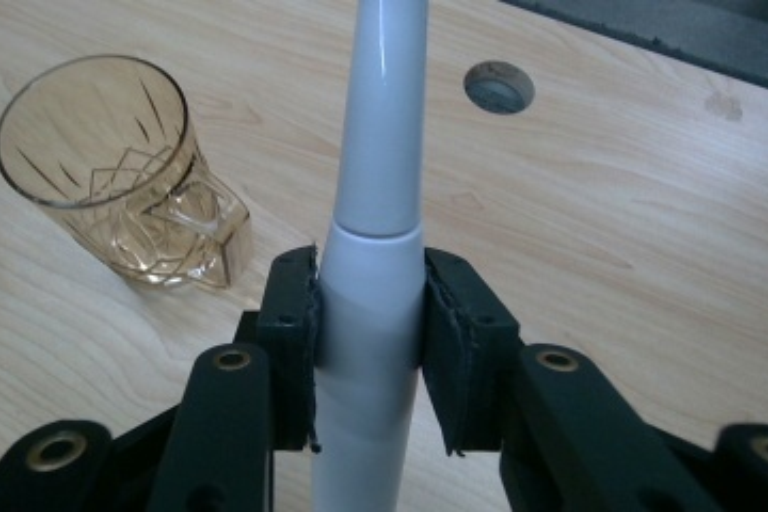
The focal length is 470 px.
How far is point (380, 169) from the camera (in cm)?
7.7
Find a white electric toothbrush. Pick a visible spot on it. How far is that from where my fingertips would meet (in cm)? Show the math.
Where the fingertips would meet: at (362, 282), depth ~ 11.2 cm
White electric toothbrush: at (372, 267), depth ~ 8.3 cm
Ahead = object depth - fingertip depth = 8.3 - 11.2 = -2.9 cm
Right of the fingertips ~ -0.1 cm
Down from the fingertips ~ -0.4 cm
Distance = sqrt(ahead**2 + right**2 + down**2) = sqrt((-2.9)**2 + (-0.1)**2 + (-0.4)**2) = 2.9 cm
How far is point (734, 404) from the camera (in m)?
0.242
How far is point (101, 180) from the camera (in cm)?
25.5
